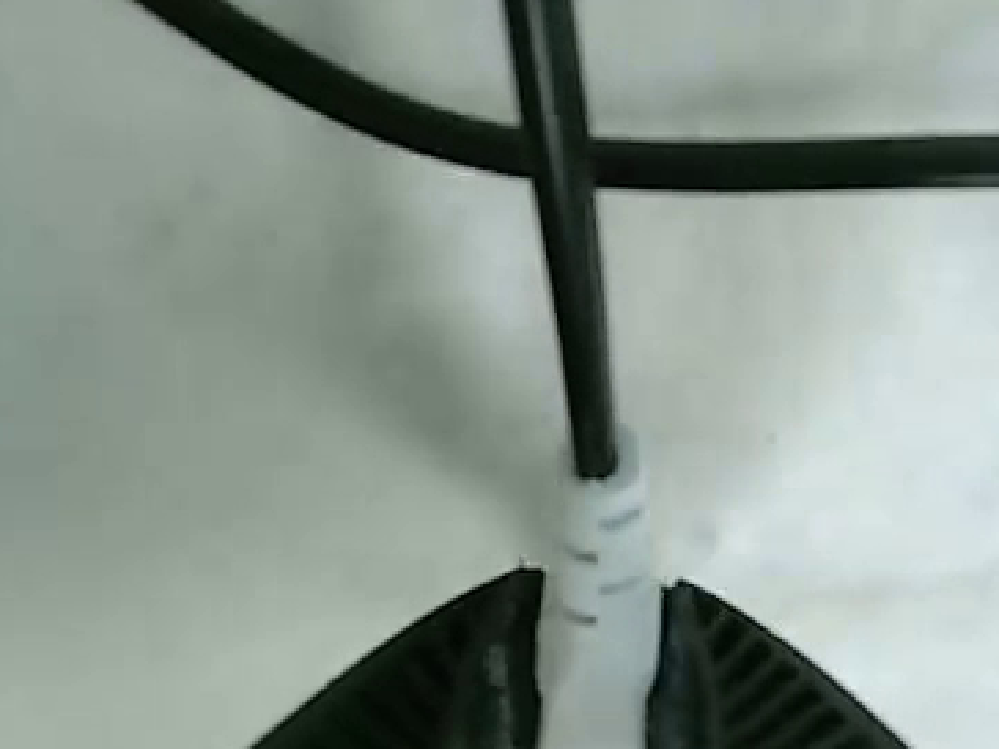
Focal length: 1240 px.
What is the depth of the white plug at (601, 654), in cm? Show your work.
True size ≈ 1.1 cm
Endpoints: (536, 654), (657, 654)
Size in pixels = 657 - 536 = 121 px
Depth = focal length × true size / size in pixels = 1240 × 1.1 / 121 = 11.3 cm
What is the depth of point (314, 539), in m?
0.132
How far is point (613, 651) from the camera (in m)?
0.115
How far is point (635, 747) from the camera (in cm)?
11.7
